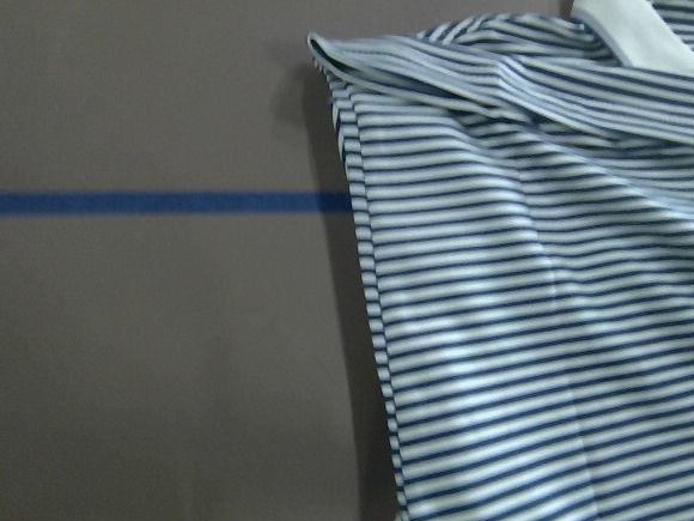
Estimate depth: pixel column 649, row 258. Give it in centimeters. 26.5
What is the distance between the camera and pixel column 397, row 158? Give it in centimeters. 25.9
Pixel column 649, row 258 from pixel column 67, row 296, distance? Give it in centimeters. 26.1
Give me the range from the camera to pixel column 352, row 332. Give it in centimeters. 24.0
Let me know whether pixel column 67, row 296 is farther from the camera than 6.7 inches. Yes.
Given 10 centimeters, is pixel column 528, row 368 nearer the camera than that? No.
